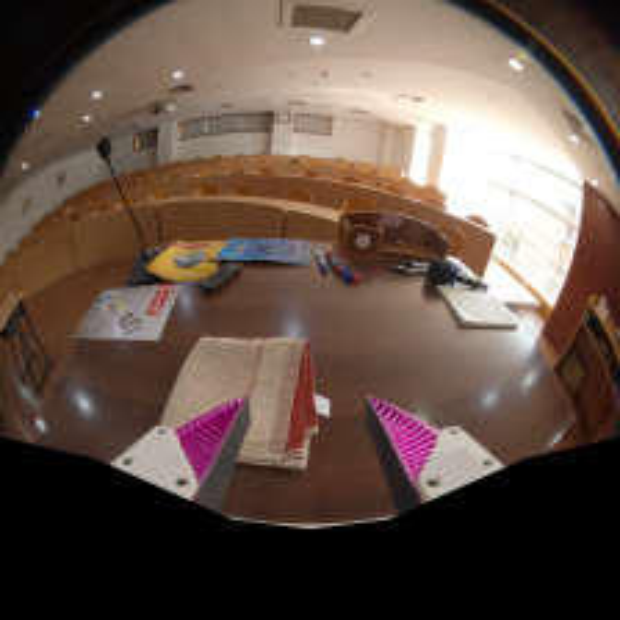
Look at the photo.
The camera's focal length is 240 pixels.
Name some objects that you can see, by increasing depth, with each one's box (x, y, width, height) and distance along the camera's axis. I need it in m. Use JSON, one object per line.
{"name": "beige folded towel", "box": [161, 338, 157, 133], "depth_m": 0.320}
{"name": "black gooseneck microphone", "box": [97, 138, 64, 147], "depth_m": 0.543}
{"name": "white notebook", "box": [437, 285, 81, 44], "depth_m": 0.569}
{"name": "black remote control", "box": [199, 263, 45, 30], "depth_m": 0.582}
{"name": "yellow magazine", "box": [147, 241, 80, 41], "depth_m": 0.641}
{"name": "black handheld microphone", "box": [429, 260, 58, 31], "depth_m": 0.665}
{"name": "wooden desk organizer", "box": [338, 210, 110, 50], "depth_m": 0.727}
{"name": "blue magazine", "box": [216, 238, 94, 28], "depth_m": 0.737}
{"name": "wooden chair", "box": [437, 227, 28, 30], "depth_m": 1.902}
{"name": "wooden chair", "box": [288, 188, 25, 14], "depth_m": 2.518}
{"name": "wooden chair", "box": [340, 197, 36, 16], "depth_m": 2.533}
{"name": "wooden chair", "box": [194, 183, 27, 14], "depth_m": 2.846}
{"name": "wooden chair", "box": [149, 188, 20, 14], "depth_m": 2.970}

